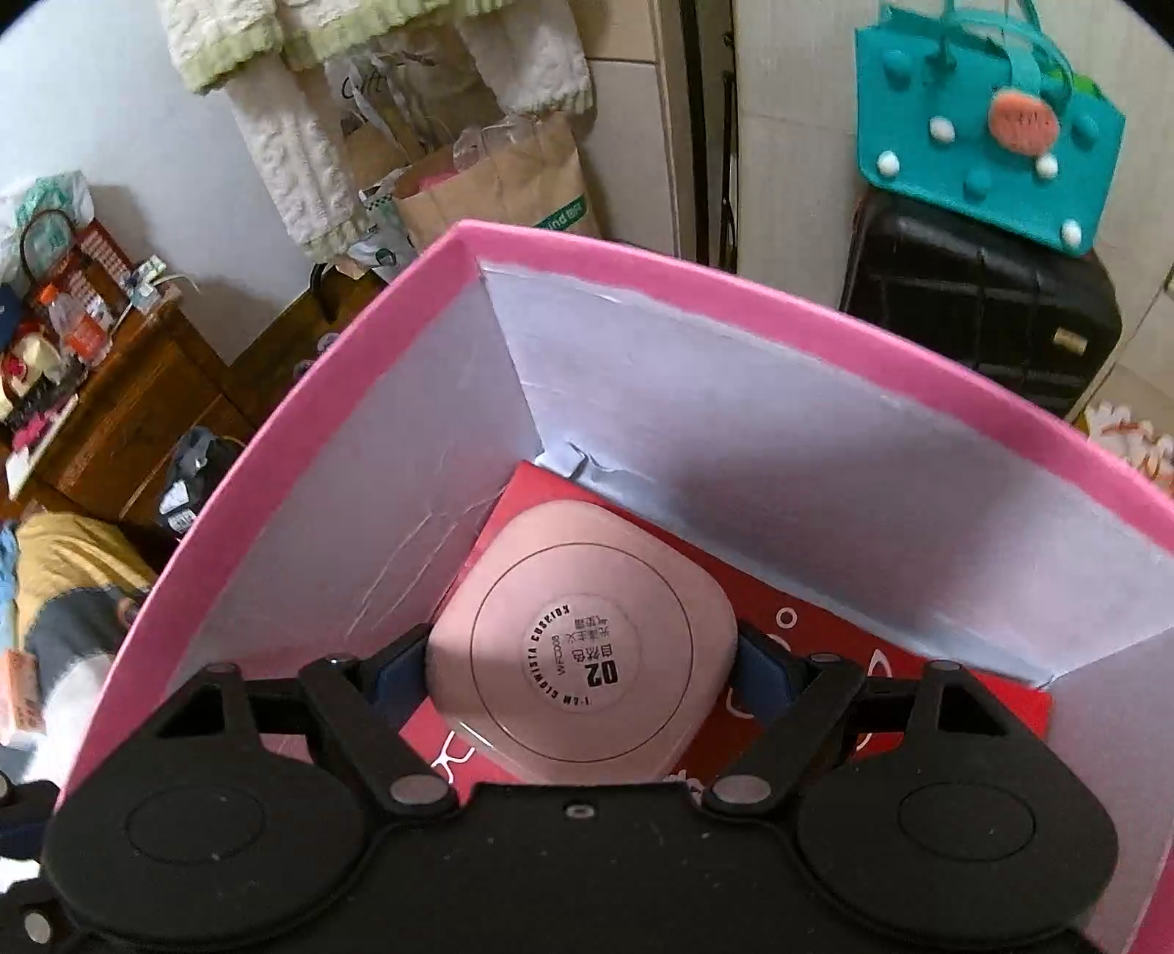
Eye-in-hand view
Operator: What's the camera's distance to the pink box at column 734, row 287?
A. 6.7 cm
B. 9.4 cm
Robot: B
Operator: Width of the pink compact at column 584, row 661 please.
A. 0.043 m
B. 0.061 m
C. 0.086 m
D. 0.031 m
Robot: B
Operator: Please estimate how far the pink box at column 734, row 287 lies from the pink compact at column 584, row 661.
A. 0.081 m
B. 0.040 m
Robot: A
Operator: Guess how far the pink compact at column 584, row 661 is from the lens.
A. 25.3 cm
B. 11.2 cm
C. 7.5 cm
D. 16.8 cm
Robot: B
